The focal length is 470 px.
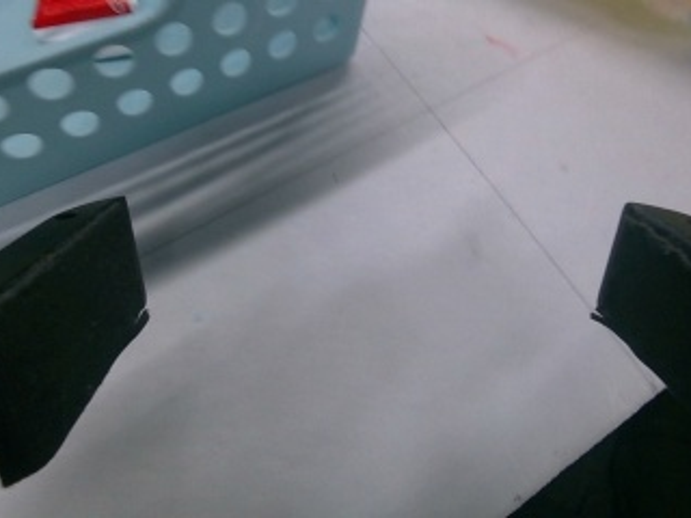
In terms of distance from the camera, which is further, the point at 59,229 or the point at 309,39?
the point at 309,39

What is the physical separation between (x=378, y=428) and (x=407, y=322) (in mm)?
29

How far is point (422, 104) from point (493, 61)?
0.113 feet

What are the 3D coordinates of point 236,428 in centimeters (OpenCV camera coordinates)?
(-2.8, 4.3, 11.8)

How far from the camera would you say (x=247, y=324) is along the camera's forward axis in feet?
0.420

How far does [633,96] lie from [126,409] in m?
0.193

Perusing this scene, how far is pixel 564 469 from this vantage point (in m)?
0.121

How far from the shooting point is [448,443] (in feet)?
0.397

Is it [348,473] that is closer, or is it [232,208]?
[348,473]

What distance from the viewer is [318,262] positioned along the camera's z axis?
0.136 m

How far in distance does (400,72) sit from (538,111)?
50 mm

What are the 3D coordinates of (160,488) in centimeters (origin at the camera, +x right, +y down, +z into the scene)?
(-4.5, 5.6, 11.2)

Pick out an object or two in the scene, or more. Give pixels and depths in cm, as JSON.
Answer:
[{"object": "basket wall", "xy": [98, 98], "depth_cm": 11.7}]

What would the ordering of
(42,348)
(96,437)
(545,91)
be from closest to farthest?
(42,348) → (96,437) → (545,91)

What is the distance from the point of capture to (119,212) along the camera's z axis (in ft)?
0.259

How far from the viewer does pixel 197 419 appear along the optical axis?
0.387 ft

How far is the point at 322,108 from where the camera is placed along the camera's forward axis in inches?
6.13

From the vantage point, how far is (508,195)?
149 millimetres
